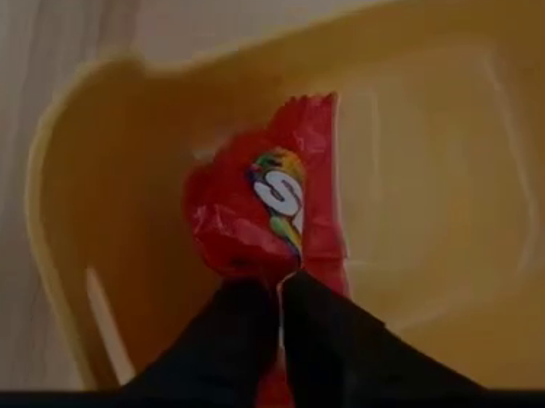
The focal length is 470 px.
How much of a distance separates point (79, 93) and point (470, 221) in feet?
0.431

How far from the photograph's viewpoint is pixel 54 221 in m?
0.078

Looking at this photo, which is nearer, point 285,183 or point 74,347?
point 74,347

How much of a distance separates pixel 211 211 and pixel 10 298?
0.225 ft

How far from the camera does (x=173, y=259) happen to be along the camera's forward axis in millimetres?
127

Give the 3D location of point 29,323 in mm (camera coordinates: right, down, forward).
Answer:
(-68, 33, 124)

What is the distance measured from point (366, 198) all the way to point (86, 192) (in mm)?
89

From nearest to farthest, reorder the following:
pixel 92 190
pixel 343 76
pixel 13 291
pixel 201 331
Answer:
pixel 201 331 < pixel 92 190 < pixel 13 291 < pixel 343 76

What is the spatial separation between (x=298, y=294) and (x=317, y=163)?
0.162 feet

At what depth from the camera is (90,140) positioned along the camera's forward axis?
0.090m

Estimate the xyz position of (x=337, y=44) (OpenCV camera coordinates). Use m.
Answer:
(0.019, -0.049, 0.147)

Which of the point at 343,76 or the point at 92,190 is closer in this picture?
the point at 92,190

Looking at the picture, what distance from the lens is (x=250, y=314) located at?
80 mm

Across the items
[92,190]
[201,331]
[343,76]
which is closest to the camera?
[201,331]

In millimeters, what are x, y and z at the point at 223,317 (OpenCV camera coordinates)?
(-8, 19, 78)

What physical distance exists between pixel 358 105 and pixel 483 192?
0.171ft

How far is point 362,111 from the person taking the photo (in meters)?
0.150

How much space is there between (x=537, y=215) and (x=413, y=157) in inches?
1.95

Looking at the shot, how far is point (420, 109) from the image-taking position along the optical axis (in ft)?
0.512

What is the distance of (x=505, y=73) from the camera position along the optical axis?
0.162m

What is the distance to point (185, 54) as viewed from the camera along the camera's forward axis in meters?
0.135

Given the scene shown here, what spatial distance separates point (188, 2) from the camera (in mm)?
135

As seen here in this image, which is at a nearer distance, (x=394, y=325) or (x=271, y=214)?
(x=271, y=214)
